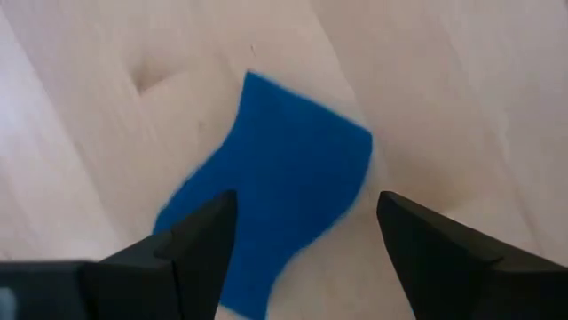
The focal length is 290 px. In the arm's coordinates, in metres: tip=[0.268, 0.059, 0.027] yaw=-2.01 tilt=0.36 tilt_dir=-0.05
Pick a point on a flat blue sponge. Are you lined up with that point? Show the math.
Flat blue sponge: at (284, 179)
Where the gripper would land: (314, 198)
Error right in the image ≈ -0.014 m
Error up in the image ≈ 0.009 m
Image right, in the arm's axes = (cos(yaw), sin(yaw)) = (cos(-2.01), sin(-2.01)) = (-0.425, -0.905)
Image up, in the arm's axes = (-sin(yaw), cos(yaw)) = (0.905, -0.425)
Move = error right * image right + error up * image up = -0.014 * (-0.425, -0.905) + 0.009 * (0.905, -0.425) = (0.014, 0.009) m
New position = tip + move = (0.268, 0.059) + (0.014, 0.009) = (0.282, 0.068) m
Length of the move = sqrt(0.014^2 + 0.009^2) = 0.017 m
Lined up (within 0.02 m)? 0.017 < 0.02, so yes
